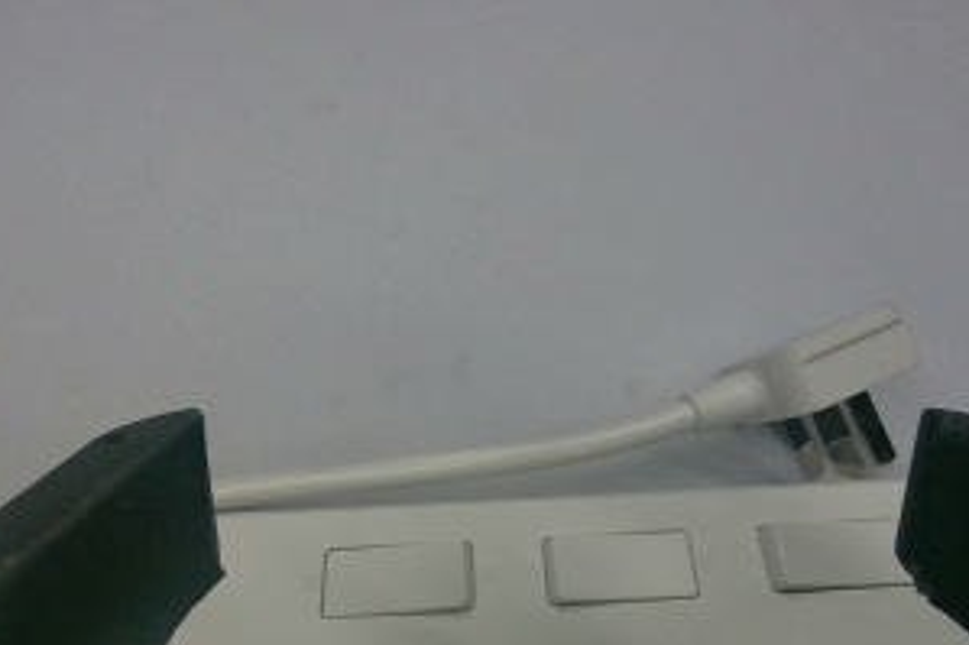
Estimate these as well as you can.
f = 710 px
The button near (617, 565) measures 1.3 cm across.
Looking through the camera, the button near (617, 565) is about 13.9 cm away.
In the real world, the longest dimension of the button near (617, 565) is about 2.9 cm.
